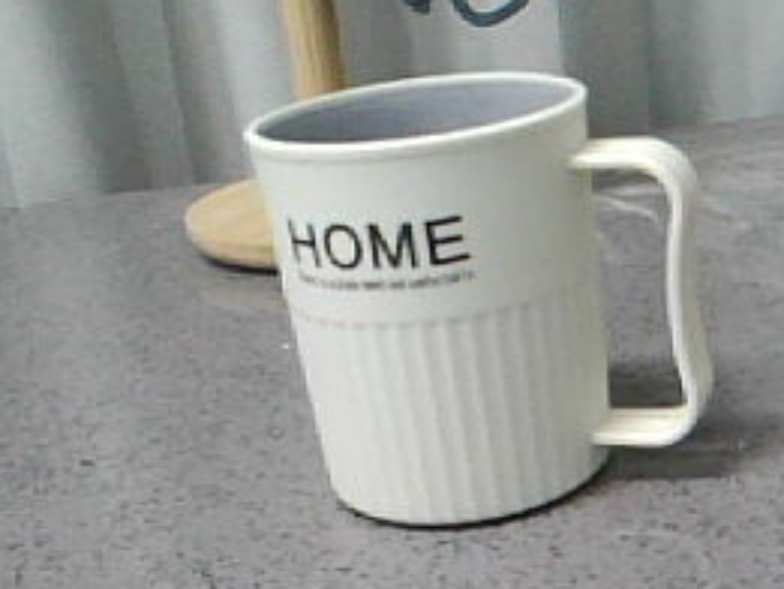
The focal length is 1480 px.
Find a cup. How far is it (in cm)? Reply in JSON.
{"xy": [446, 299], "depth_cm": 33.9}
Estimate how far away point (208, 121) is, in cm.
76.7
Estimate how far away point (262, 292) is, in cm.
57.0
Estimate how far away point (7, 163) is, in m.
0.757
